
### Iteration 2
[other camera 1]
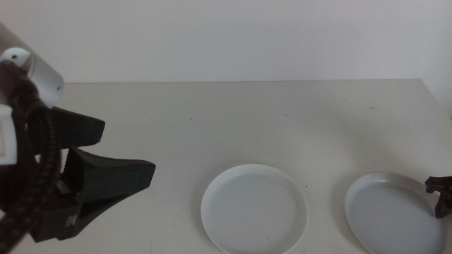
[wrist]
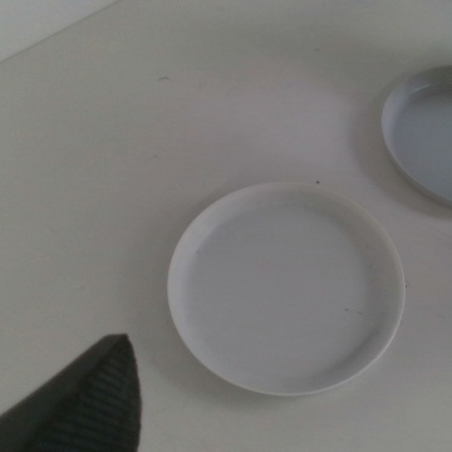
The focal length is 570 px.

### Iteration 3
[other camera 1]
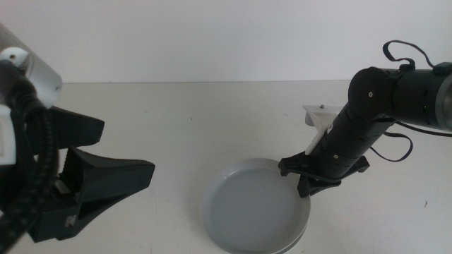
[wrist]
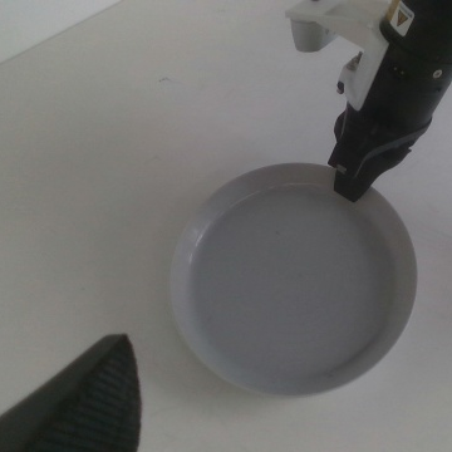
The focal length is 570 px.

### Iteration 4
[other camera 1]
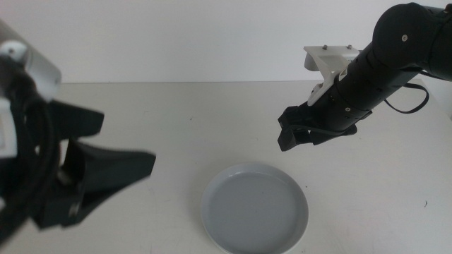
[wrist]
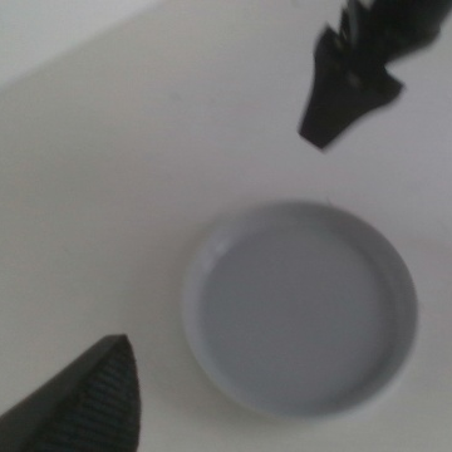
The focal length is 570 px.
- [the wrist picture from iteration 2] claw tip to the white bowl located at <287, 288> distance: 35.9 cm
